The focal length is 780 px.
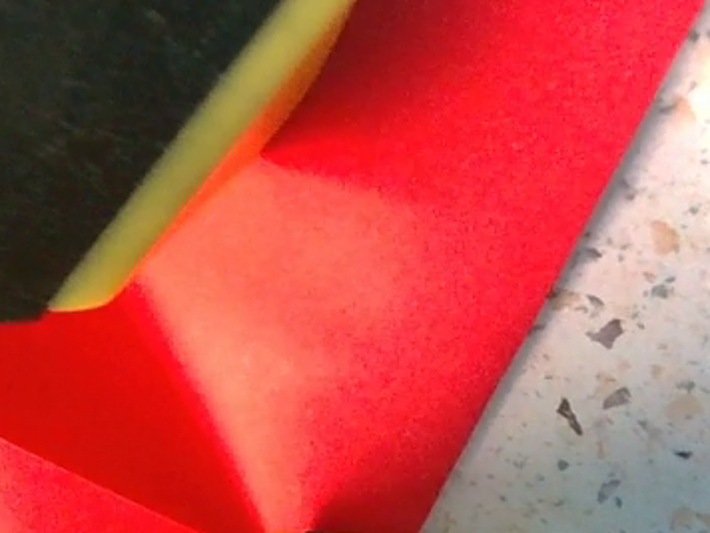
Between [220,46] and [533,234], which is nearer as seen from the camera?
[220,46]

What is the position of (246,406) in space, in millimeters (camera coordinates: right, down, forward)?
(-13, 17, 95)

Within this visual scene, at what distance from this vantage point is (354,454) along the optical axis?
0.09 metres

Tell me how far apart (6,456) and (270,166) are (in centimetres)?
5.3

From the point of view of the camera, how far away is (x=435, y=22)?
0.281 feet

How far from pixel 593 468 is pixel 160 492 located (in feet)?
0.17

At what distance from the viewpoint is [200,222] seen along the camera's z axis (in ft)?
0.31

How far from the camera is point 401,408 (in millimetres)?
90

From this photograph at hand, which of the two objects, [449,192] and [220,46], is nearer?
[220,46]

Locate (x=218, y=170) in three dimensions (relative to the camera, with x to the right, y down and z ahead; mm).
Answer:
(-11, -7, 61)

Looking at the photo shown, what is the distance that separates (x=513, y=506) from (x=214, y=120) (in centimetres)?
5.9

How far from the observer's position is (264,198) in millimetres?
92

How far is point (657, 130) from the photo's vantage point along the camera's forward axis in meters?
0.08

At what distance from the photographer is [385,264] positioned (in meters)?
0.09

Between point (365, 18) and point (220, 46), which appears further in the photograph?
point (365, 18)

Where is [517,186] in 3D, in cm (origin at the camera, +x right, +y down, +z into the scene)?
(1.7, -0.9, 8.5)

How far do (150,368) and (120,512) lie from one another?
0.02 m

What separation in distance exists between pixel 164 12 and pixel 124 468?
0.07 meters

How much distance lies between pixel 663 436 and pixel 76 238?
0.07 m

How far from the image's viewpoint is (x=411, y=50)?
0.284 feet

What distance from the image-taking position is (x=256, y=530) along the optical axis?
0.314 ft
